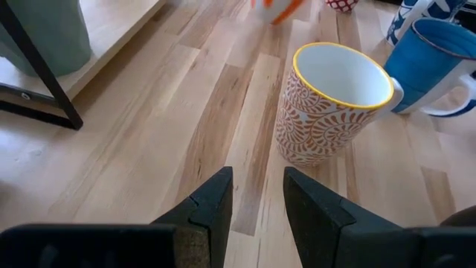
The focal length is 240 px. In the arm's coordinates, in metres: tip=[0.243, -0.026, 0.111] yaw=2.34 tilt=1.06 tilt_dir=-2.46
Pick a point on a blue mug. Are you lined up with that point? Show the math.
Blue mug: pixel (430, 63)
Going straight down, the gripper lands at: (232, 252)
Error right in the image ≈ 0.213 m
Error up in the image ≈ 0.180 m
Image right, in the arm's axes = (cos(yaw), sin(yaw)) = (cos(2.34), sin(2.34)) = (-0.696, 0.718)
Image up, in the arm's axes = (-sin(yaw), cos(yaw)) = (-0.718, -0.696)
Move = error right × image right + error up × image up = 0.213 × (-0.696, 0.718) + 0.180 × (-0.718, -0.696) = (-0.277, 0.028) m
Goal = tip + move = (0.243, -0.026) + (-0.277, 0.028) = (-0.034, 0.002) m
Length of the move = √((-0.277)² + 0.028²) = 0.278 m
Lined up (within 0.02 m)? 0.278 ≥ 0.02, so no
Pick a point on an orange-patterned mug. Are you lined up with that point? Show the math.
Orange-patterned mug: pixel (341, 92)
Going straight down, the gripper lands at: (232, 252)
Error right in the image ≈ 0.102 m
Error up in the image ≈ 0.137 m
Image right, in the arm's axes = (cos(yaw), sin(yaw)) = (cos(2.34), sin(2.34)) = (-0.696, 0.718)
Image up, in the arm's axes = (-sin(yaw), cos(yaw)) = (-0.718, -0.696)
Move = error right × image right + error up × image up = 0.102 × (-0.696, 0.718) + 0.137 × (-0.718, -0.696) = (-0.169, -0.022) m
Goal = tip + move = (0.243, -0.026) + (-0.169, -0.022) = (0.074, -0.048) m
Length of the move = √((-0.169)² + (-0.022)²) = 0.170 m
Lined up (within 0.02 m)? 0.170 ≥ 0.02, so no
